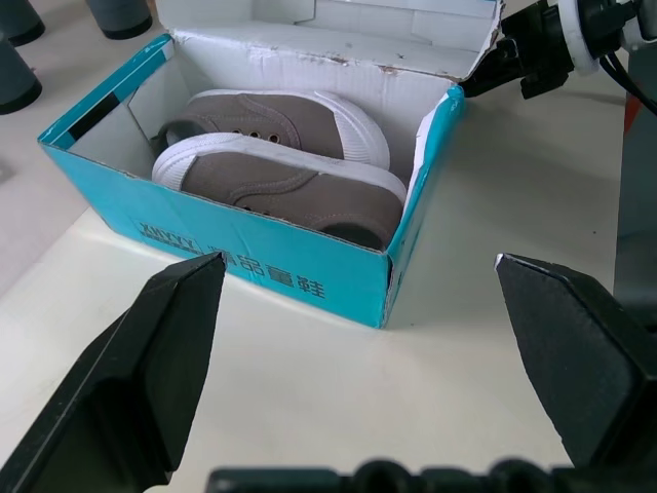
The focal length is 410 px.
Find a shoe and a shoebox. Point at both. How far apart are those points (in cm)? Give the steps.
Shoe: at (313, 122), depth ≈ 26.8 cm
Shoebox: at (395, 57), depth ≈ 27.6 cm
Offset in the image plane ≈ 7.4 cm
Depth offset = 27.6 - 26.8 = 0.8 cm
Straight-line distance = sqrt(offset in the image plane^2 + depth offset^2) = sqrt(7.4^2 + 0.8^2) = 7.4 cm
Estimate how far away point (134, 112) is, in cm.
28.2
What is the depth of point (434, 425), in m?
0.206
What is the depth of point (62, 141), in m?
0.236
